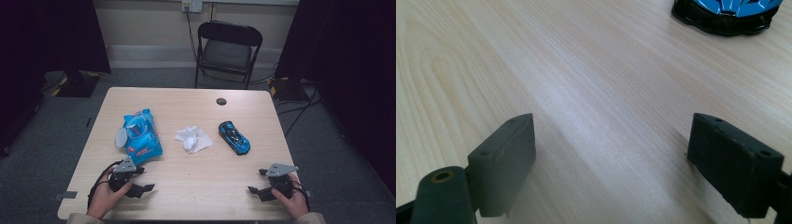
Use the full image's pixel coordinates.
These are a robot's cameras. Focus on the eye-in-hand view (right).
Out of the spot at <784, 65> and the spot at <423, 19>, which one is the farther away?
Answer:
spot at <423, 19>
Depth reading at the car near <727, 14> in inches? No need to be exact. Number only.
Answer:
5
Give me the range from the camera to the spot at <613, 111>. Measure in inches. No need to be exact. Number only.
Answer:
5
